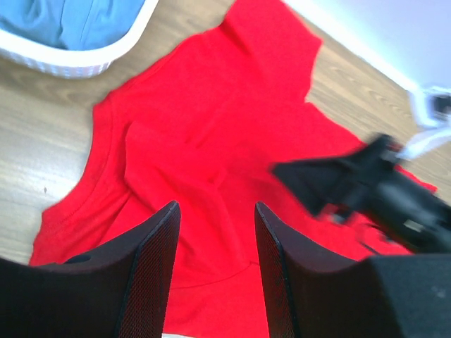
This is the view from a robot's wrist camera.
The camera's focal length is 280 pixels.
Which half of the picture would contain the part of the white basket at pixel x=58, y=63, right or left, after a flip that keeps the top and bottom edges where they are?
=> right
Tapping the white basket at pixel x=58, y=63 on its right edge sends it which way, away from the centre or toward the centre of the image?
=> away from the centre
